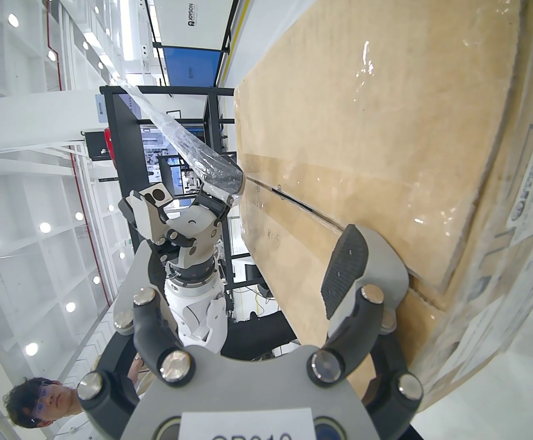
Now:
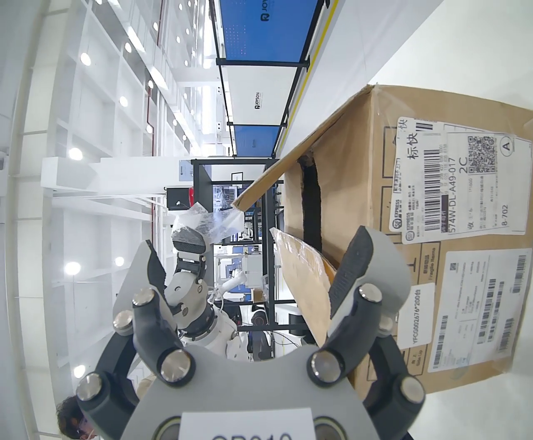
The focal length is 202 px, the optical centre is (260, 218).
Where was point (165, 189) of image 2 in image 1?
[83, 134]
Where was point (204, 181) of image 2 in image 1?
[125, 120]
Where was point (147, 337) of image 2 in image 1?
on the gripper
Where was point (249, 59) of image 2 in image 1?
out of view
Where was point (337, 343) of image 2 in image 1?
on the gripper
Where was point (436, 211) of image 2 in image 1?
out of view
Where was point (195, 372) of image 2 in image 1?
on the gripper
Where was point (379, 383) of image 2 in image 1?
on the gripper
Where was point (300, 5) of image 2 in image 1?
out of view
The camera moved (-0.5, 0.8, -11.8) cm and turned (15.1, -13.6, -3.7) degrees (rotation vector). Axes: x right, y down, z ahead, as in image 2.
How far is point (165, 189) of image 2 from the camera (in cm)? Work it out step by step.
Match in image 1: (83, 134)
Lens distortion: too large to triangulate
Depth: about 420.1 cm
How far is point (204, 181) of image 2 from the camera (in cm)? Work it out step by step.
Match in image 1: (125, 120)
Lens distortion: too large to triangulate
Depth: about 101.2 cm
